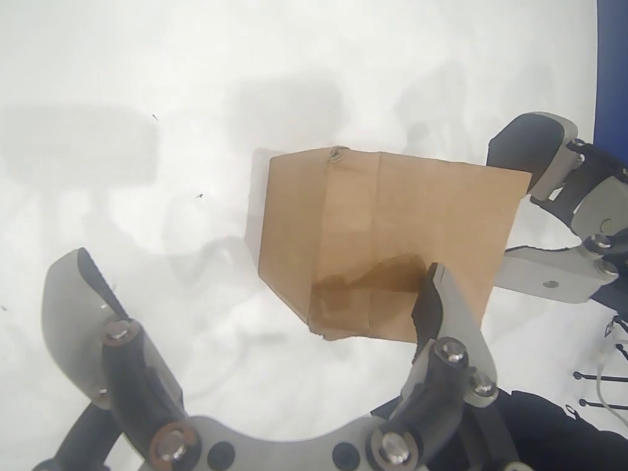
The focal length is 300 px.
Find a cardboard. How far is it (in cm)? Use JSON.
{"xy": [354, 226], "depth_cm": 11.8}
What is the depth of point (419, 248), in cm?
12.2
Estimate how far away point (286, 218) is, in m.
0.150
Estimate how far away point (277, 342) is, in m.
0.219
